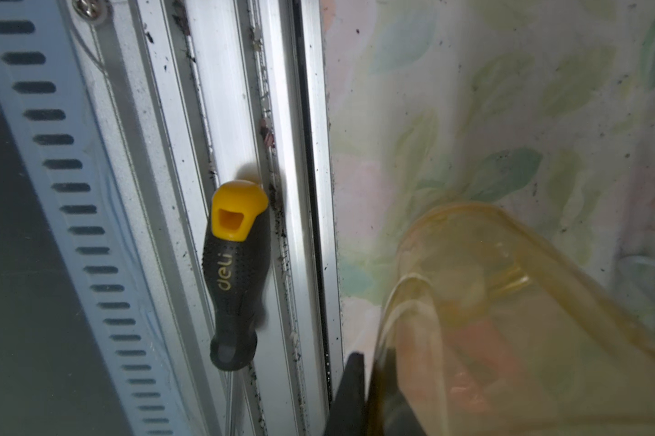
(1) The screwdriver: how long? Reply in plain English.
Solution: Probably 0.098 m.
